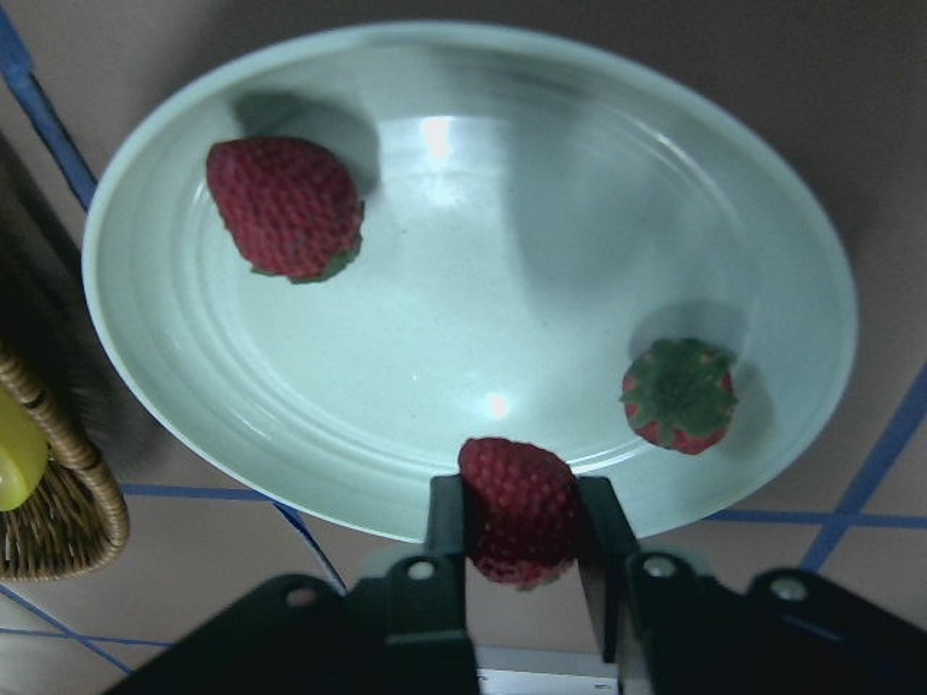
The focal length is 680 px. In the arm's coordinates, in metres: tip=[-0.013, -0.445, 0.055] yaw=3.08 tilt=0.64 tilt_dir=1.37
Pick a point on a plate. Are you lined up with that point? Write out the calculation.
Plate: at (571, 210)
Where the gripper would land if it went straight down: (523, 510)
Error right in the picture ≈ 0.006 m
Error up in the picture ≈ 0.045 m
Picture right, in the arm's axes = (cos(yaw), sin(yaw)) = (cos(3.08), sin(3.08)) = (-0.998, 0.062)
Picture up, in the arm's axes = (-sin(yaw), cos(yaw)) = (-0.062, -0.998)
Move = error right × picture right + error up × picture up = 0.006 × (-0.998, 0.062) + 0.045 × (-0.062, -0.998) = (-0.009, -0.045) m
Goal = tip + move = (-0.013, -0.445) + (-0.009, -0.045) = (-0.022, -0.490) m
Distance to move = √((-0.009)² + (-0.045)²) = 0.046 m
Lined up (within 0.02 m)? 0.046 ≥ 0.02, so no
